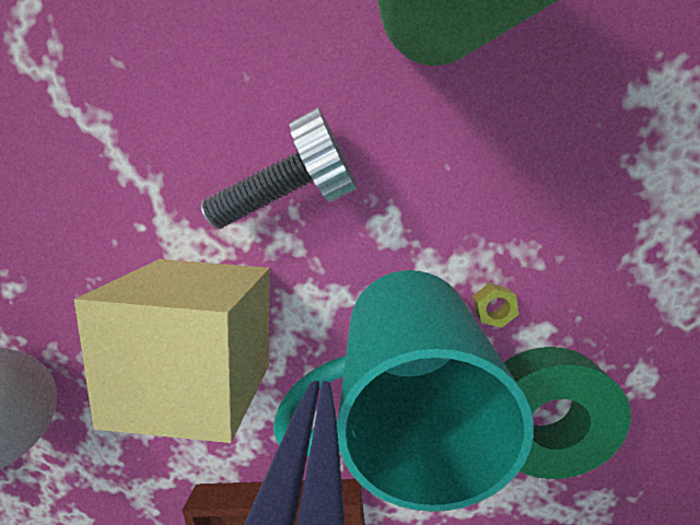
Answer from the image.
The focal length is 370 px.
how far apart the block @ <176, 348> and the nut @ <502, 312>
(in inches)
6.2

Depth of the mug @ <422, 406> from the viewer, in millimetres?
182

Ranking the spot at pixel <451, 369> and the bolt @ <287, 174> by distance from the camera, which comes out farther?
spot at pixel <451, 369>

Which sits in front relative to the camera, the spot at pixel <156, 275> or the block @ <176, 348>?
block @ <176, 348>

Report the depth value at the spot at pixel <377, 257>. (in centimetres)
19.5

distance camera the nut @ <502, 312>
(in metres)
0.194

